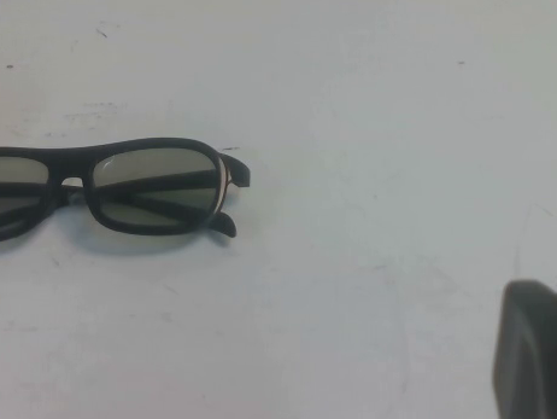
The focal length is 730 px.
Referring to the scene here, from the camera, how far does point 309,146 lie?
414mm

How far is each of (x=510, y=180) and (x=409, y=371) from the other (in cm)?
13.4

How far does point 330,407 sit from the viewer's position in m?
0.302

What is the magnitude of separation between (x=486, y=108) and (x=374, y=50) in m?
0.086

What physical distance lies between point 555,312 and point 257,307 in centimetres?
24.4

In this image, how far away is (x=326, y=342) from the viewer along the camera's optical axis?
0.324 metres

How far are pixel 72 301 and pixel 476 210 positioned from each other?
0.673ft

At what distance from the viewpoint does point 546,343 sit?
9.4cm

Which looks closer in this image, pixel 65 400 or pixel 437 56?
pixel 65 400

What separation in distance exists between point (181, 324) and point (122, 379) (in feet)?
0.118

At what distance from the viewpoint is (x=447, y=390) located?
303mm

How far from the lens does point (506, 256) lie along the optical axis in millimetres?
353

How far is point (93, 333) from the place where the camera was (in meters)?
0.332

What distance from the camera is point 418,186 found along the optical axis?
390mm

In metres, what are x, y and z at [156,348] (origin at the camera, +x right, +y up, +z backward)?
(-0.054, -0.061, -0.325)

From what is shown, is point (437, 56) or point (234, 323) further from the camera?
point (437, 56)

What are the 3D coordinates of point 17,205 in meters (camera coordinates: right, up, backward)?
(-0.128, 0.002, -0.361)

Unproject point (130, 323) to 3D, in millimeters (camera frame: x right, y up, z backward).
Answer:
(-67, -52, -335)

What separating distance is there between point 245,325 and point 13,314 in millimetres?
108

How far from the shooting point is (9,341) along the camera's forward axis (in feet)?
1.086

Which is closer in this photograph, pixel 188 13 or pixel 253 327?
pixel 253 327
